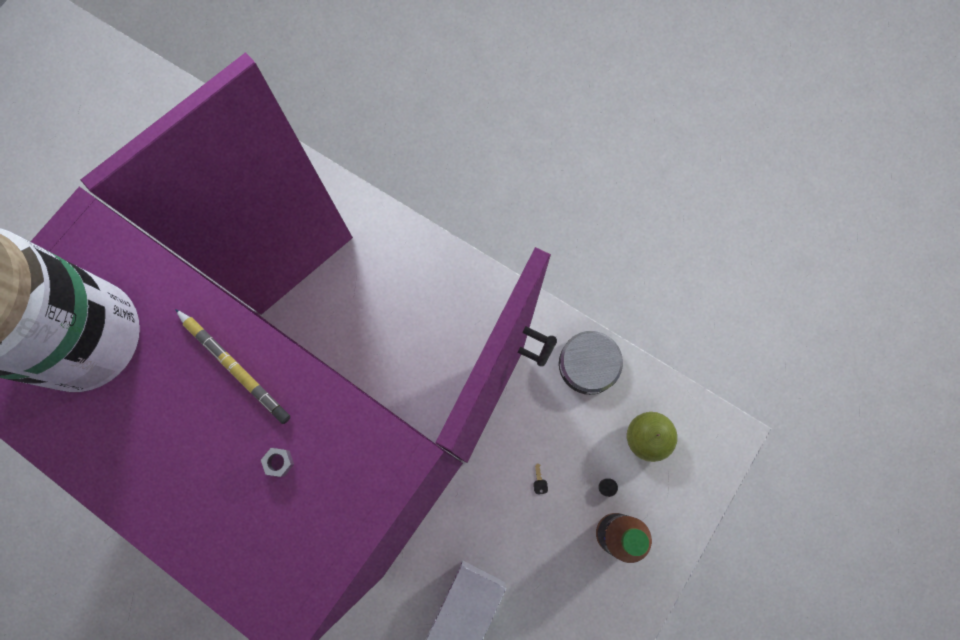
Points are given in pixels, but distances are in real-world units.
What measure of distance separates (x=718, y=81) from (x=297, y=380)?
75.41 inches

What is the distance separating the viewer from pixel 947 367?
1902 mm

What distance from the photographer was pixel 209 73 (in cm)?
211.0

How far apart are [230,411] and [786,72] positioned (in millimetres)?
2064

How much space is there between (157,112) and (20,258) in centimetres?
76.1

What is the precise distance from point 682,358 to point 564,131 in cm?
73.1

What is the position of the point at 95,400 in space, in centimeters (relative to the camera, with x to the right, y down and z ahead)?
(-29.1, 6.1, 53.8)

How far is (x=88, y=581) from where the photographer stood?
0.94 m

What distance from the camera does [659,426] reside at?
3.016ft

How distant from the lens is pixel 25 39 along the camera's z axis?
111.6 cm

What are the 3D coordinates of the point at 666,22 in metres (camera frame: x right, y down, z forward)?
(0.560, -0.894, 2.134)

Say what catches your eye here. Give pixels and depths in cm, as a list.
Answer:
- nut [269, 458]: 52.0 cm
- can [590, 362]: 96.3 cm

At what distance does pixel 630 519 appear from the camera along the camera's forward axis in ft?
2.82

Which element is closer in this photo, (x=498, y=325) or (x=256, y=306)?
(x=498, y=325)

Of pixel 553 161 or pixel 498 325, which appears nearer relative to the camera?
pixel 498 325

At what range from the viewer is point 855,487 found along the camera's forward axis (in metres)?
1.84

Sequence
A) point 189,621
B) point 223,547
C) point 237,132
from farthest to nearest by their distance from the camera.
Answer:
point 189,621 > point 237,132 > point 223,547

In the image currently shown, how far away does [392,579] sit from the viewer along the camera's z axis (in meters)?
0.94
